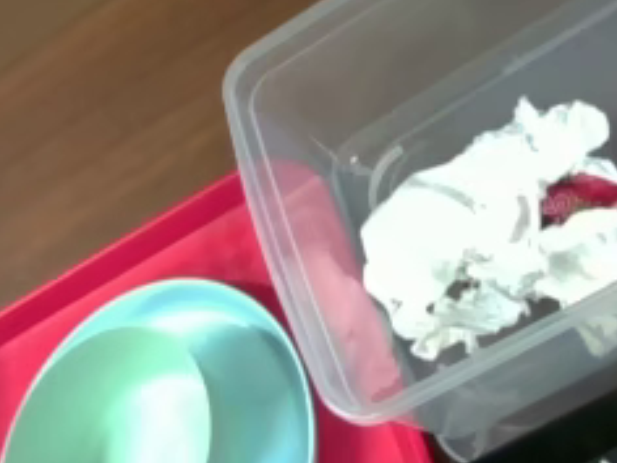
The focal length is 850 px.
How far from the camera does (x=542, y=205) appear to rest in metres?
0.36

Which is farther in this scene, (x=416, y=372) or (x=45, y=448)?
(x=45, y=448)

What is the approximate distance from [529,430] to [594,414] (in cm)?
2.6

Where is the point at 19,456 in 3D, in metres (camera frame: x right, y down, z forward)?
(-0.136, 0.106, 0.426)

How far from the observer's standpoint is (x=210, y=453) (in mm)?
366

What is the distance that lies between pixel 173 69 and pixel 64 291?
0.523 feet

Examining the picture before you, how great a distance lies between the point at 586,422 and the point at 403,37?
0.19 metres

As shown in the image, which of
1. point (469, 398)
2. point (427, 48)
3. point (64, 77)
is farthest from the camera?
point (64, 77)

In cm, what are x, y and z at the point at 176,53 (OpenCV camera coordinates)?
(-8.7, -11.9, 56.8)

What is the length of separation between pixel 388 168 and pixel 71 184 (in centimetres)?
22.8

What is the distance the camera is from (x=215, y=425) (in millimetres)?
377

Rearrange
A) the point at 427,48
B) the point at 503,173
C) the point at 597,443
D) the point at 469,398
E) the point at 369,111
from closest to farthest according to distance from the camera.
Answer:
the point at 469,398 → the point at 597,443 → the point at 503,173 → the point at 427,48 → the point at 369,111

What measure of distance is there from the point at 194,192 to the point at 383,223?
0.16m

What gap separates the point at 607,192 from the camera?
0.35 meters

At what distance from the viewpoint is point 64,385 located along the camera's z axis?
435 mm

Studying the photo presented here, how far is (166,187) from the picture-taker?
1.713 feet

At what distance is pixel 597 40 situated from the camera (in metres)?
0.41

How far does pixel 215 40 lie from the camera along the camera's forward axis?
21.88 inches

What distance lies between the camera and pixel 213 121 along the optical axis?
0.53 metres

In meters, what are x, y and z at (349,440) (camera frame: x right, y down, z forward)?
(0.020, 0.095, 0.396)

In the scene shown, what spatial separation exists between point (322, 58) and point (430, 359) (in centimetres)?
14.5

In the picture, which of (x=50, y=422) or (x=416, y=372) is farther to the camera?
(x=50, y=422)

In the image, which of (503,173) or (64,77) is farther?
(64,77)
